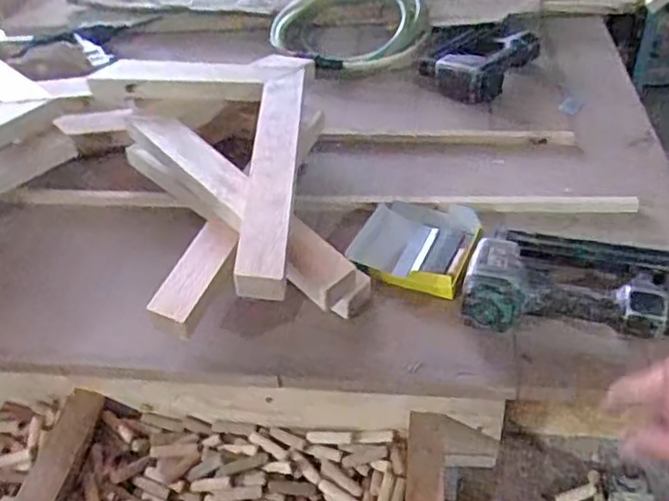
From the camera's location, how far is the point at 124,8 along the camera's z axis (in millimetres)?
1400

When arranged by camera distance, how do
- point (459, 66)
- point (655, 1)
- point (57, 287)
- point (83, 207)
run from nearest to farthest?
point (57, 287) → point (83, 207) → point (459, 66) → point (655, 1)

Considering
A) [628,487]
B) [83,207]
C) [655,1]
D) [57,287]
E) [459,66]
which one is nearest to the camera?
[628,487]

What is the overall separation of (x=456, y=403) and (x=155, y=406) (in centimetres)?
33.2

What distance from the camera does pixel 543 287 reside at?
669 millimetres

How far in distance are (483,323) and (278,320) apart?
0.215 metres

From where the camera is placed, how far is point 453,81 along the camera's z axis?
3.512ft

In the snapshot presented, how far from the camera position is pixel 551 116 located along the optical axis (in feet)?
3.591

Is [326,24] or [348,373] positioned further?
[326,24]

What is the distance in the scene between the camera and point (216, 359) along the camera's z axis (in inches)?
26.64

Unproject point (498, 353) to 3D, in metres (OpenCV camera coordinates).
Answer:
(0.167, 0.106, 0.662)

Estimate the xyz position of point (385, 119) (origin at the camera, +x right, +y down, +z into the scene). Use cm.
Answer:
(9.8, -25.4, 125.8)

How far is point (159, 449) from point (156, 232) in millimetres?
273

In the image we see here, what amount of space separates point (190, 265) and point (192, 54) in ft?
2.790

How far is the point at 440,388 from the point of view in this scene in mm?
651

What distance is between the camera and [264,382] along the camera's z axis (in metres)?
0.681

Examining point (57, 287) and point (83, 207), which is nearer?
point (57, 287)

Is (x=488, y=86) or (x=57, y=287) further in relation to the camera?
(x=488, y=86)

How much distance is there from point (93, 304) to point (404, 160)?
484 millimetres

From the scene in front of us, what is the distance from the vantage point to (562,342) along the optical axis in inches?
26.18

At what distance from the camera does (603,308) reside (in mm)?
655

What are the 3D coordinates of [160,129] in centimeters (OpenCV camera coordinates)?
(-22.8, -15.8, 85.1)

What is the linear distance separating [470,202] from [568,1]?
681 mm
